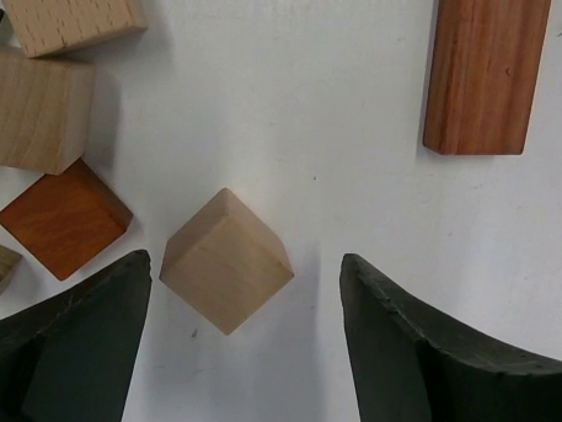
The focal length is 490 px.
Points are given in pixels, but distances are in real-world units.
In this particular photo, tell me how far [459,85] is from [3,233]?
159 mm

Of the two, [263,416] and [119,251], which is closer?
[119,251]

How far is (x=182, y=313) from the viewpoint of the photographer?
181 millimetres

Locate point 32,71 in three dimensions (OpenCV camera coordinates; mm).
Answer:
(-64, -36, 120)

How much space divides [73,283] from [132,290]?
5.6 cm

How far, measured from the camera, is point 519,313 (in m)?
0.20

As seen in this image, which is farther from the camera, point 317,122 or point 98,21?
point 317,122

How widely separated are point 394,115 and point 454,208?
0.143 feet

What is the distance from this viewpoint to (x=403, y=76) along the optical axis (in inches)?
6.42

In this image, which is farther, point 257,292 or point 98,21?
point 257,292

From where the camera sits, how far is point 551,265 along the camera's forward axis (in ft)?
0.64

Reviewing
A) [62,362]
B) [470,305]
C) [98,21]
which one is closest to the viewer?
[62,362]

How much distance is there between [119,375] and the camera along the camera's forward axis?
4.63 inches

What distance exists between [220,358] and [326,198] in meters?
0.08

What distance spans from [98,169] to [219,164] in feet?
0.13

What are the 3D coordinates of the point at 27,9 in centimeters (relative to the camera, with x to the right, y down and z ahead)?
(-6.3, -5.0, 11.5)

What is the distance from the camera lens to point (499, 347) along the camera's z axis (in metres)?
0.08

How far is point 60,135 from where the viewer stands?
12.7 centimetres

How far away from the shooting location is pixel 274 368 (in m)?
0.19

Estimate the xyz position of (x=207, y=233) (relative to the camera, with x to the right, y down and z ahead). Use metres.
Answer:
(-0.022, 0.006, 0.140)

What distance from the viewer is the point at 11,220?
14.7 cm

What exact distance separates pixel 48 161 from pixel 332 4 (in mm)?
98

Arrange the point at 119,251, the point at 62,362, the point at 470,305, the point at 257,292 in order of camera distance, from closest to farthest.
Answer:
the point at 62,362 → the point at 257,292 → the point at 119,251 → the point at 470,305
